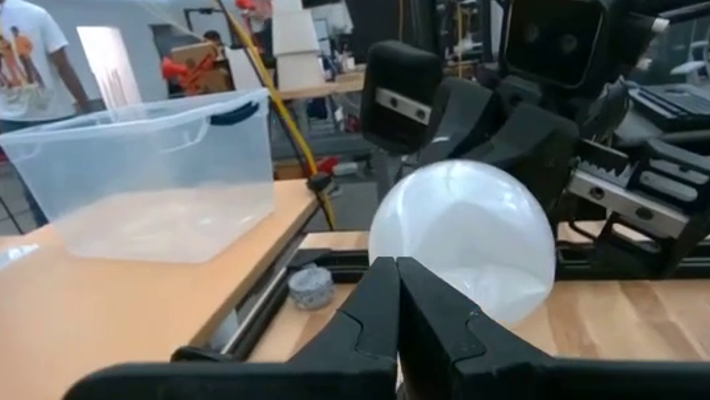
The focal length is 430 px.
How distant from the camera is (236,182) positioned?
29.89 inches

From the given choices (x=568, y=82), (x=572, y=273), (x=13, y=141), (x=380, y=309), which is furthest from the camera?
(x=13, y=141)

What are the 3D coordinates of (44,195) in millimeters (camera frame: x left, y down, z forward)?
(553, -8, 758)

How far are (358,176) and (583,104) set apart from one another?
217.2 centimetres

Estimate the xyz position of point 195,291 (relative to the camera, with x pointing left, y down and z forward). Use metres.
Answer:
(0.231, 0.133, 0.618)

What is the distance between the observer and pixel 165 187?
0.650 metres

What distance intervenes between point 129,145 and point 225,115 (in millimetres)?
150

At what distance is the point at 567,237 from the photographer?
58.8cm

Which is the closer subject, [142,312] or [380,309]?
[380,309]

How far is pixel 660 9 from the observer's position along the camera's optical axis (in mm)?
207

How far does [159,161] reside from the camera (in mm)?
628

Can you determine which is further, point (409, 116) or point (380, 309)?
point (409, 116)

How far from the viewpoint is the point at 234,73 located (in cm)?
214.1

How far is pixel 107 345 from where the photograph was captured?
1.741ft

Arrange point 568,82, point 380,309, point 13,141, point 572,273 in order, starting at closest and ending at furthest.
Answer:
point 380,309 < point 568,82 < point 572,273 < point 13,141

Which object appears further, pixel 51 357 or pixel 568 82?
pixel 51 357

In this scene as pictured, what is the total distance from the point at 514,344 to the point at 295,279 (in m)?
0.521

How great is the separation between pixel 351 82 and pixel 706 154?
150.9cm

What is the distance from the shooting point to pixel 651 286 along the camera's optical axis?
1.608 ft

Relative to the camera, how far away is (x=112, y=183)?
68.4 cm

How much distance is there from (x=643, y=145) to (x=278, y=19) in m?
2.130

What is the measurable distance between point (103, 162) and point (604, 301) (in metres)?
0.729

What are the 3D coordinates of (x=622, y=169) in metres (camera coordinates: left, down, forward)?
(-0.136, -0.016, 0.213)
